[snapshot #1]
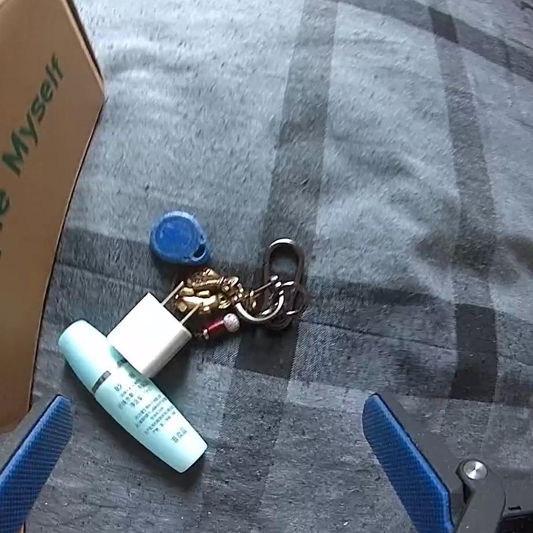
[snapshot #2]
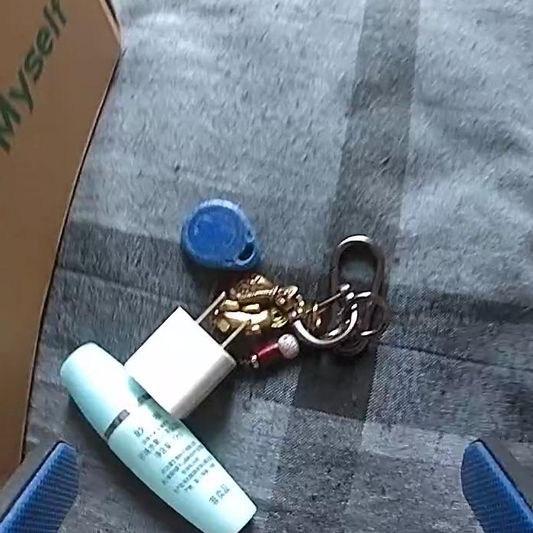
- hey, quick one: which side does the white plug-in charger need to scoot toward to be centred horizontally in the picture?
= right
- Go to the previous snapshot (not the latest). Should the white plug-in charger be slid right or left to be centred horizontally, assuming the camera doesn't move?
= right
